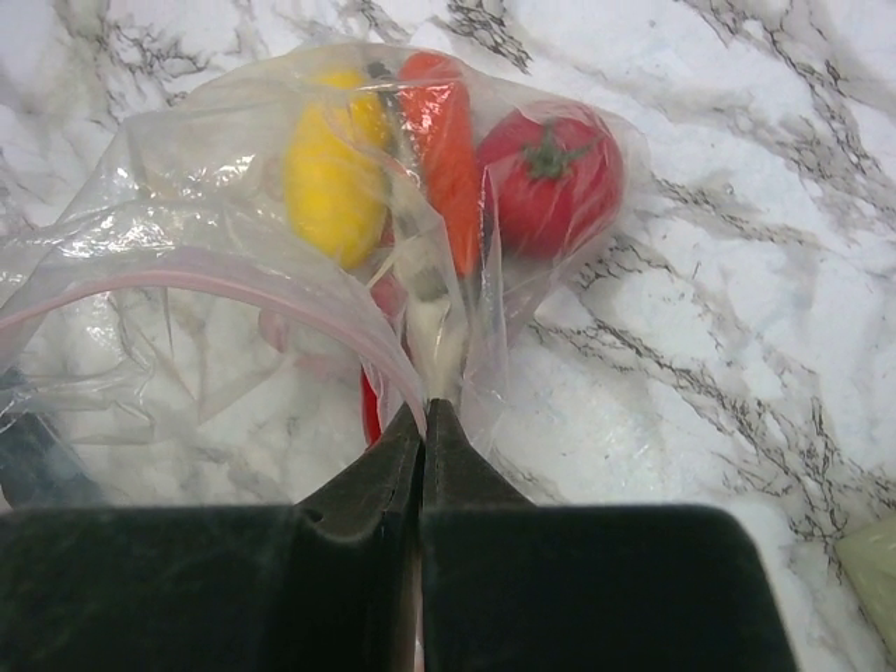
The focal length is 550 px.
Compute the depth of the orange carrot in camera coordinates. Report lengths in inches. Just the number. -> 10.6
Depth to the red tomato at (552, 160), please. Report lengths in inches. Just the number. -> 10.4
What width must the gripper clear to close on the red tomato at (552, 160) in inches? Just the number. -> 2.8
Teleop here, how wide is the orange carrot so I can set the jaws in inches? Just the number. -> 1.1
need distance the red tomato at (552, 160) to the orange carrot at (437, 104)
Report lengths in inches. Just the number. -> 2.5
